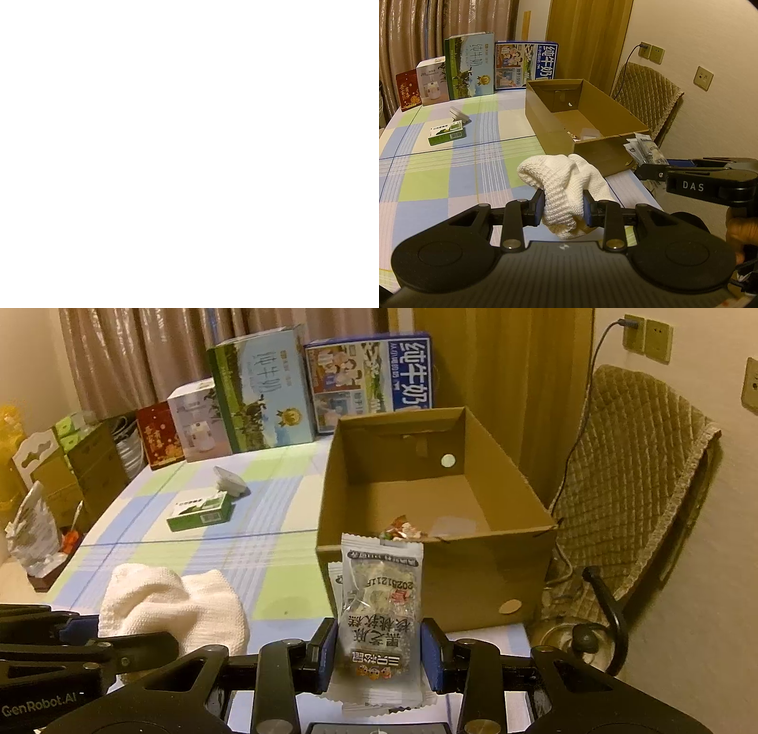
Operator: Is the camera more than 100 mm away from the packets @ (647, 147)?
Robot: Yes.
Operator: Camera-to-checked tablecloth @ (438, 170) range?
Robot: Roughly 359 mm.
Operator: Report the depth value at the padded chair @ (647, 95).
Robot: Roughly 800 mm.
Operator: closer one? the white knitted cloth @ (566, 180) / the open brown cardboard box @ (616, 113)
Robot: The white knitted cloth.
